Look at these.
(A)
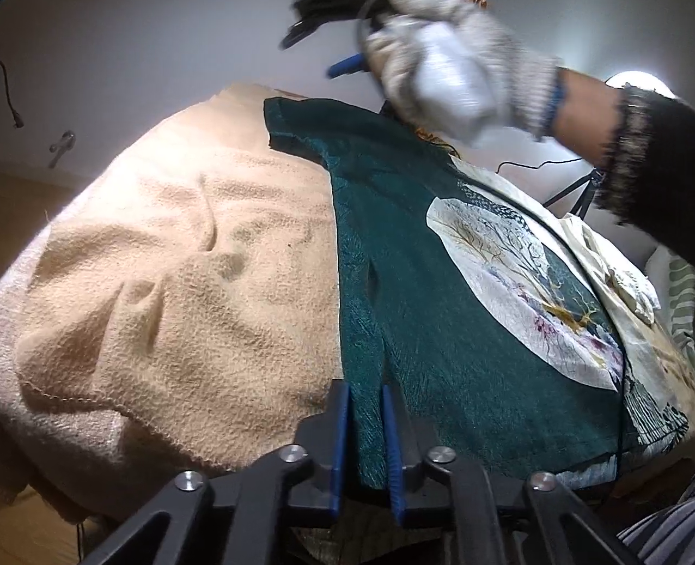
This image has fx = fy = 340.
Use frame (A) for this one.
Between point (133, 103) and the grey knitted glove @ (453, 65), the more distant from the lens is point (133, 103).
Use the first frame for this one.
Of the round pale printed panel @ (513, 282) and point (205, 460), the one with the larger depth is the round pale printed panel @ (513, 282).
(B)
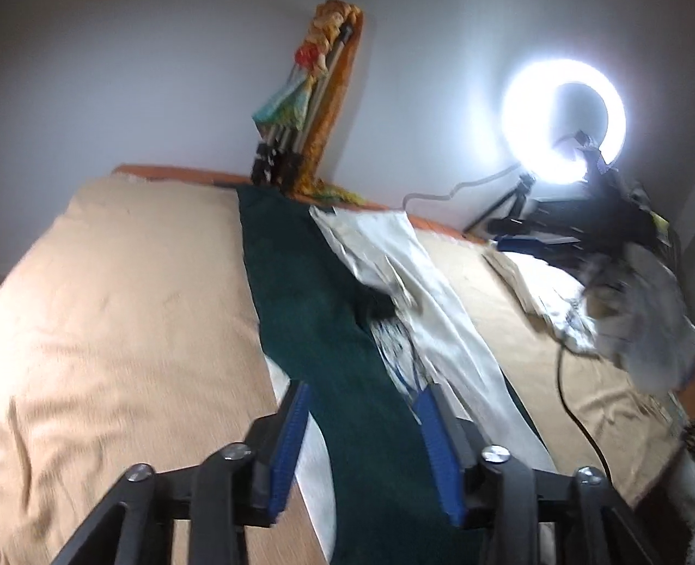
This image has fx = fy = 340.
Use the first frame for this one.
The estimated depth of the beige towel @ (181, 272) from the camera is 4.8 inches.
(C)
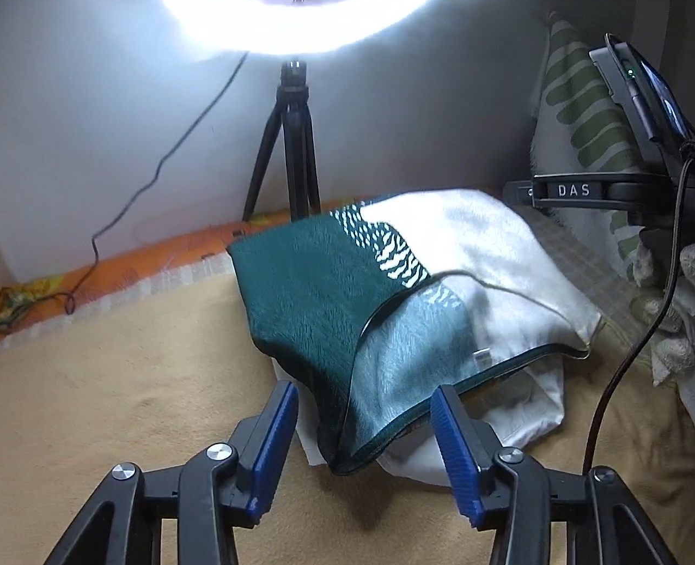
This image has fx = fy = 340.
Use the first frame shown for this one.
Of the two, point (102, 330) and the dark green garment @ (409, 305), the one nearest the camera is point (102, 330).
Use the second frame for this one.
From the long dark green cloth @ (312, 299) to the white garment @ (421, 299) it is 5.3 inches.
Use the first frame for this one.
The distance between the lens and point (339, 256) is 7.2 inches.
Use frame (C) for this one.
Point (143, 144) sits 10.9 inches from the camera.
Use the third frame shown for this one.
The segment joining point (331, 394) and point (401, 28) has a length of 16.6 inches.
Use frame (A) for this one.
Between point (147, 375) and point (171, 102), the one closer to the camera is point (147, 375).
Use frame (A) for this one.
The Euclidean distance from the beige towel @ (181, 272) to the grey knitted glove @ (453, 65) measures 7.5 inches.
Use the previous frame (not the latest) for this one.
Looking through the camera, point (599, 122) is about 19.1 inches away.
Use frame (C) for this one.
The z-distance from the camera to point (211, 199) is 14.0 inches.
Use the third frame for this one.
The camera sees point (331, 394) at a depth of 5.5 inches.
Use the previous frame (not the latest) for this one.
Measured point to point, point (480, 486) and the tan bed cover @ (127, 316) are 10.7 inches apart.
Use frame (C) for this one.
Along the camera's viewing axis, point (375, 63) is 13.6 inches out.
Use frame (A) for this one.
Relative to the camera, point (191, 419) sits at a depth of 3.4 inches.
